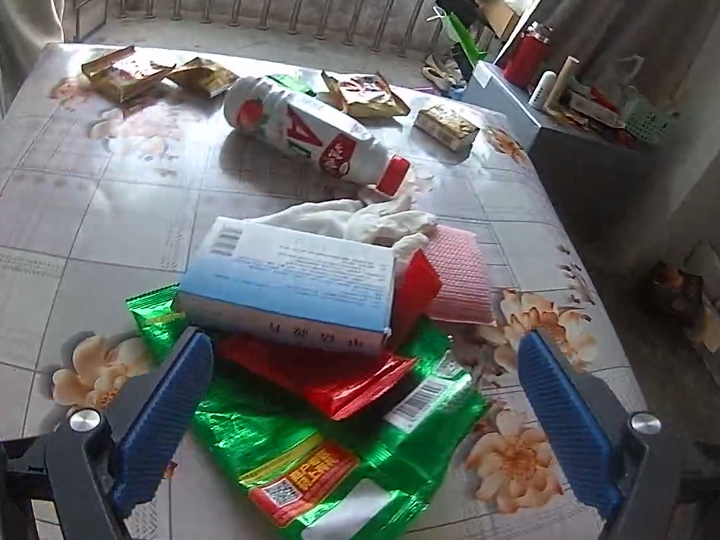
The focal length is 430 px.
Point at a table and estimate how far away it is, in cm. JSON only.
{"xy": [35, 202], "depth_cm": 29.5}
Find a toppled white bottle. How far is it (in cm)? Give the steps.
Pixel: (311, 136)
Edges: (305, 156), (328, 106)
Apparent size = sqrt((328 - 305)**2 + (156 - 106)**2) = 55 px
Actual size ~ 5.5 cm
Distance = focal length * actual size / apparent size = 430 * 5.5 / 55 = 43.0 cm
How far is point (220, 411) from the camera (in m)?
0.225
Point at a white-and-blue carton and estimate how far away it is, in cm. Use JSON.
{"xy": [290, 278], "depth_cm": 25.3}
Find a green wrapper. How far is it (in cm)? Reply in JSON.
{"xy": [339, 457], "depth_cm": 20.4}
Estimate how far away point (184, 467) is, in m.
0.201
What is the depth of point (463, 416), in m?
0.209
